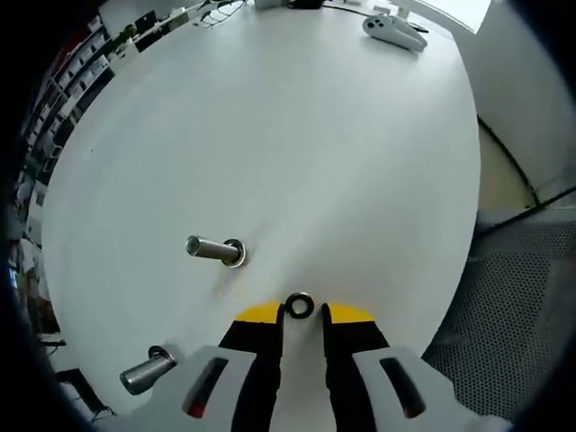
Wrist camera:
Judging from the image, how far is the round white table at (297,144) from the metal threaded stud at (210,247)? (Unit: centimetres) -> 11.3 centimetres
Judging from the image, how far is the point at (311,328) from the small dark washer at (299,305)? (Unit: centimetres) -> 2.0 centimetres
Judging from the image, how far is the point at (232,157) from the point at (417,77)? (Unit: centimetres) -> 30.0 centimetres
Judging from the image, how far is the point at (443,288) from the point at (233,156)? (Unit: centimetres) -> 21.8 centimetres
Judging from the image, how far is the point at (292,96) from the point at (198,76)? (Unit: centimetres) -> 17.7 centimetres
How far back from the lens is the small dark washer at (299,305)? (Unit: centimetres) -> That's 12.5 centimetres.
